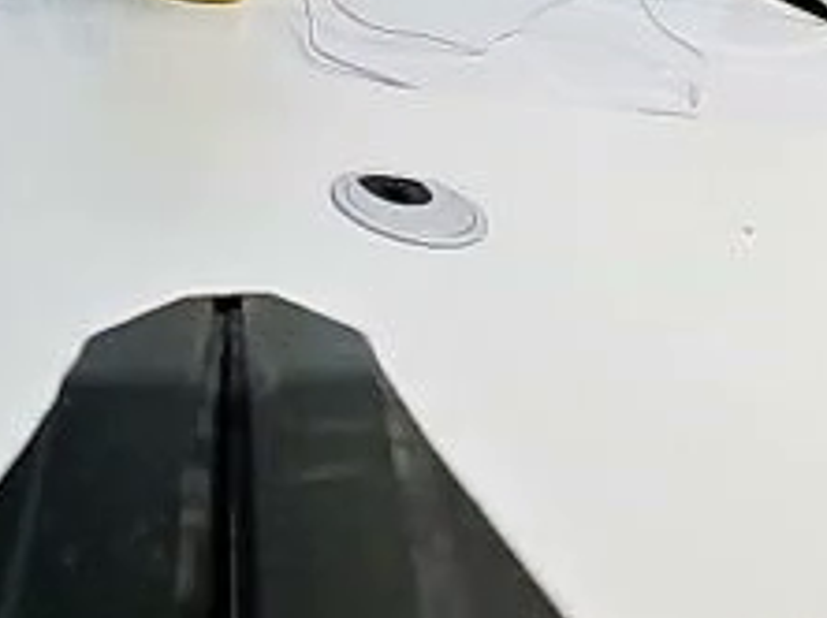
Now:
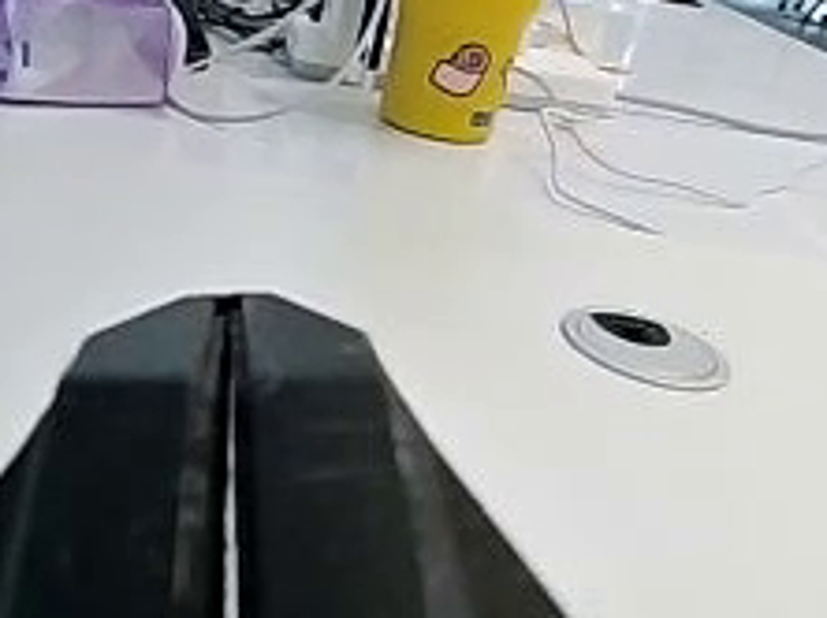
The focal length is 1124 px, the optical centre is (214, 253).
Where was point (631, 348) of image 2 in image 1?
[396, 209]
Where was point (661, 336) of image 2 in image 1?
[422, 195]
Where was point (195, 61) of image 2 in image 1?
out of view
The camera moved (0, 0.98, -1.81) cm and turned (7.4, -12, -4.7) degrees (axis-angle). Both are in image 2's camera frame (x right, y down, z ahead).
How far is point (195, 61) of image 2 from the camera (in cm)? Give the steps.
In image 1: out of view, so can't triangulate
Depth by eye ≈ 71.4 cm
